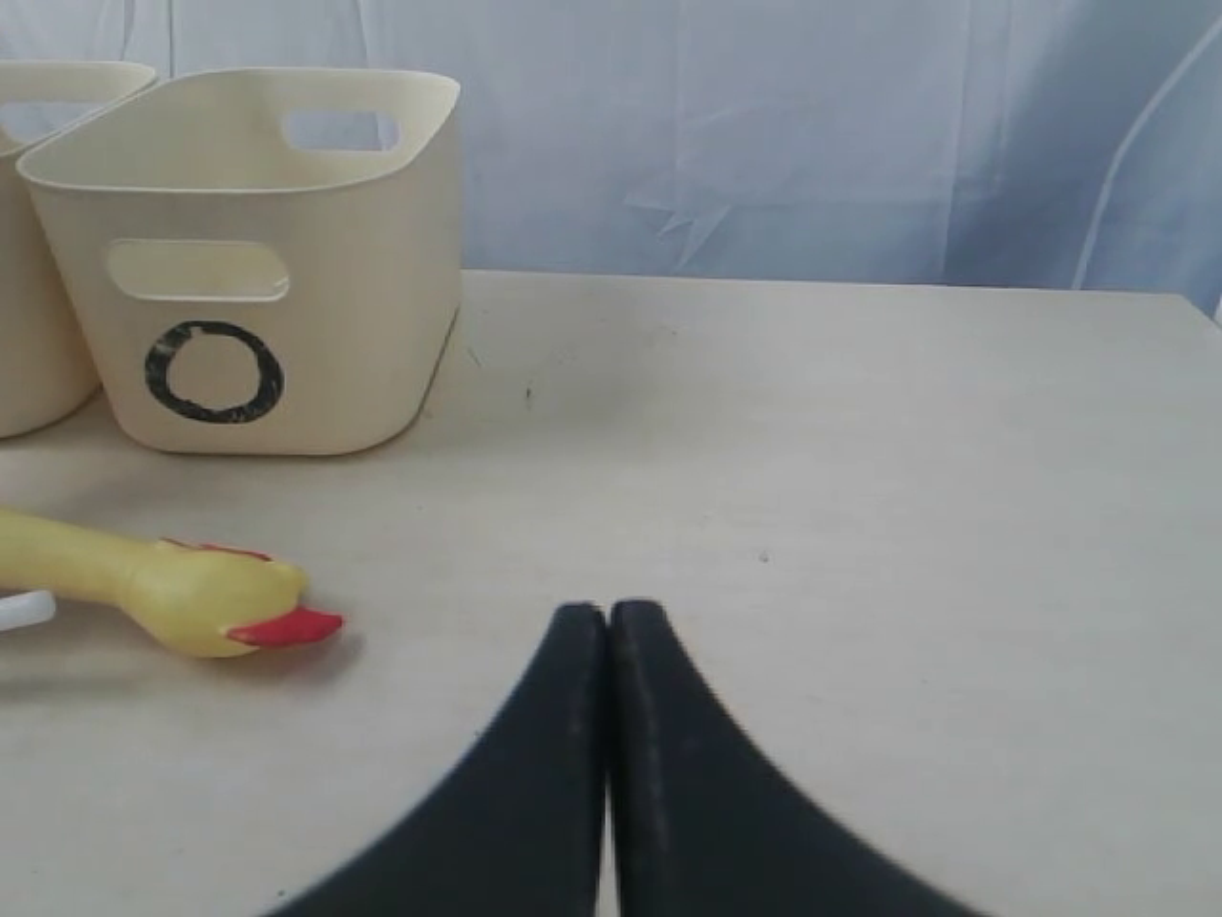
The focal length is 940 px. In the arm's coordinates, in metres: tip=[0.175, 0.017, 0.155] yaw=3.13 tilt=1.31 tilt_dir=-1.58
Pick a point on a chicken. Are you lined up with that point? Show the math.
Chicken: at (210, 600)
Spot straight below the gripper: below the picture
Error right in the picture ~ -0.140 m
Error up in the picture ~ 0.166 m
Picture right, in the arm's axes = (cos(yaw), sin(yaw)) = (cos(3.13), sin(3.13)) = (-1.000, 0.012)
Picture up, in the arm's axes = (-sin(yaw), cos(yaw)) = (-0.012, -1.000)
Move = error right * picture right + error up * picture up = -0.140 * (-1.000, 0.012) + 0.166 * (-0.012, -1.000) = (0.138, -0.168) m
New position = tip + move = (0.175, 0.017) + (0.138, -0.168) = (0.313, -0.151) m
Distance to move = sqrt(0.138**2 + (-0.168)**2) = 0.217 m
Lined up (within 0.02 m)? 0.217 >= 0.02, so no
